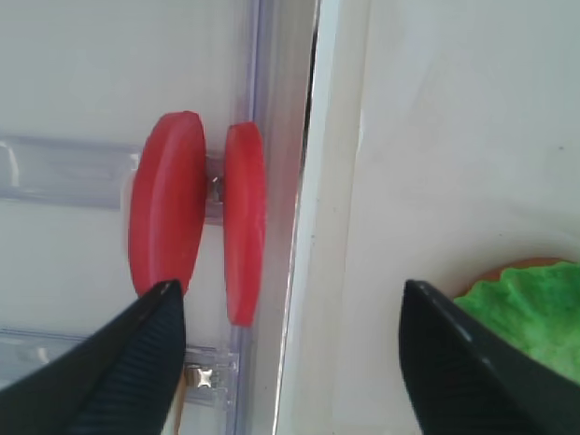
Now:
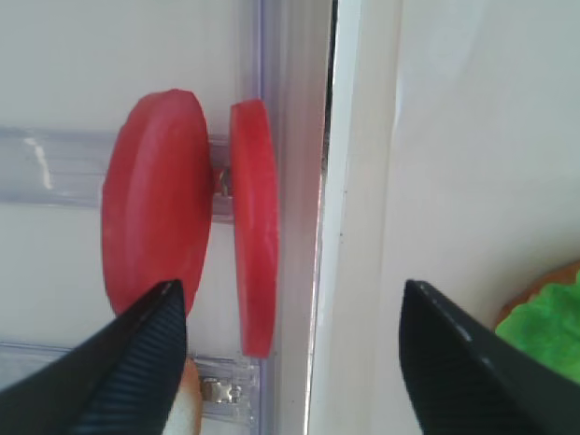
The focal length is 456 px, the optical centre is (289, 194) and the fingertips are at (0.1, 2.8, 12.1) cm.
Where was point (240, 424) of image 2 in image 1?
[218, 408]
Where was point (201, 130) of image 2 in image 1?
[201, 145]
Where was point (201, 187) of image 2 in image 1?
[198, 193]
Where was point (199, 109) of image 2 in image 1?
[201, 128]
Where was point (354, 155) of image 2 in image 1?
[325, 168]
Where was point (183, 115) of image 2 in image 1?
[191, 132]
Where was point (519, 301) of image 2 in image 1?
[458, 295]
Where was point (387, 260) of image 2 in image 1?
[350, 259]
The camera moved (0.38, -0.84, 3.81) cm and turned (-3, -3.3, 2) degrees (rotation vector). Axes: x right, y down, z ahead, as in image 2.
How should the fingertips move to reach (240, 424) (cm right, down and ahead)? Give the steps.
Same point in image 1: (218, 408)
Lens distortion: small
Corrected for the turn = (218, 408) rotated by (3, 3.3, -2) degrees = (253, 380)
Parallax in y = 380 - 424 = -44 px
Pixels from centre = 380 - 194 = 186 px
Depth = (focal length × move down - pixels from centre × move ahead) / parallax = (456 × (-0.84) - 186 × 3.81) / (-44) = (-383.04 - 708.66) / (-44) = -1091.7 / (-44) = 24.8 cm
Right of the camera = (x - centre x) × depth / focal length = (240 - 289) × 24.8 / 456 = -2.7 cm
Down from the camera = (y - centre y) × depth / focal length = (424 - 194) × 24.8 / 456 = 12.5 cm
Offset = (right, down, depth) - fingertips = (-2.7, 12.5, 24.8) - (0.1, 2.8, 12.1) = (-2.8, 9.7, 12.7) cm
Between the fingers? no
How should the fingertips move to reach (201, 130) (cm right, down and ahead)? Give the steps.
Same point in image 1: (201, 145)
Lens distortion: small
Corrected for the turn = (201, 145) rotated by (3, 3.3, -2) degrees = (225, 124)
Parallax in x = 225 - 201 = 24 px
Pixels from centre = 225 - 289 = -64 px
Depth = (focal length × move right - pixels from centre × move ahead) / parallax = (456 × 0.38 - (-64) × 3.81) / 24 = (173.28 - (-243.84)) / 24 = 417.12 / 24 = 17.4 cm
Right of the camera = (x - centre x) × depth / focal length = (201 - 289) × 17.4 / 456 = -3.4 cm
Down from the camera = (y - centre y) × depth / focal length = (130 - 194) × 17.4 / 456 = -2.4 cm
Offset = (right, down, depth) - fingertips = (-3.4, -2.4, 17.4) - (0.1, 2.8, 12.1) = (-3.5, -5.2, 5.3) cm
Between the fingers? no
